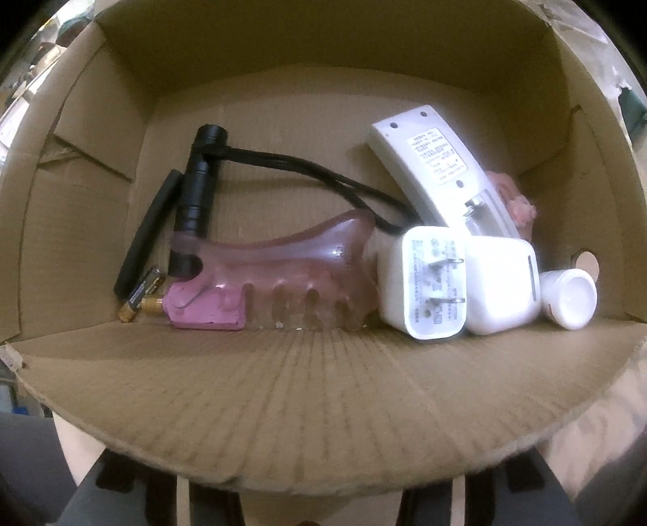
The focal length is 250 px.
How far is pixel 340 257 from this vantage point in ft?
0.374

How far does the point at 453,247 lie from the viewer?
85 mm

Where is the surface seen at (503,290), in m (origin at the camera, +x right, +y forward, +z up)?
(0.076, 0.084, -0.006)

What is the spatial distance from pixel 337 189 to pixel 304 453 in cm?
12.0

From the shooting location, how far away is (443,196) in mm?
107

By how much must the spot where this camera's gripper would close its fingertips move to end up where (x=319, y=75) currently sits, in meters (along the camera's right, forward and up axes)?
(-0.001, 0.001, 0.173)

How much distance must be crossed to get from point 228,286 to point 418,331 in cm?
8.4

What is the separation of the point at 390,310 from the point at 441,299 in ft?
0.071

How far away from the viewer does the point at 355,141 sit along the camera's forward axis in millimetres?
129

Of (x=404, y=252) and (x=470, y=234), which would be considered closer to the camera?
(x=404, y=252)

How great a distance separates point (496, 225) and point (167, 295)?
0.583ft

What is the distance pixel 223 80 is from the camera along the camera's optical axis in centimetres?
13.1

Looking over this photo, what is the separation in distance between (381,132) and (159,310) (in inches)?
5.91

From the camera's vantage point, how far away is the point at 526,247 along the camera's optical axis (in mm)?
89

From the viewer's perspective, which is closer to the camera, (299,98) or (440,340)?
(440,340)

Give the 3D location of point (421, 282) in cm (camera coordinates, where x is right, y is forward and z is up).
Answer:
(3.6, 8.5, -0.3)

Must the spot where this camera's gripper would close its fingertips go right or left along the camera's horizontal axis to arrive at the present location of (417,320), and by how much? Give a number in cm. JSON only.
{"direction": "right", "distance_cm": 3.5}

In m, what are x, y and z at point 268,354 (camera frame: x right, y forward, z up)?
(-0.018, 0.082, -0.027)

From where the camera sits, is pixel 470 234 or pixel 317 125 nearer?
pixel 470 234

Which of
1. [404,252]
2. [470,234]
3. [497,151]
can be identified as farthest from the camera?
[497,151]

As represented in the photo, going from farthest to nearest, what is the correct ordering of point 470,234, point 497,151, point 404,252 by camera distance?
point 497,151 → point 470,234 → point 404,252

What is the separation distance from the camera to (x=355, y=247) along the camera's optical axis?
117mm

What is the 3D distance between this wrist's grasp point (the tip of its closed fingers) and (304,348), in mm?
43

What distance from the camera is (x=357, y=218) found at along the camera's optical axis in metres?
0.120

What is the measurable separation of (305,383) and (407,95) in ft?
0.586

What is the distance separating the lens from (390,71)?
0.131 m
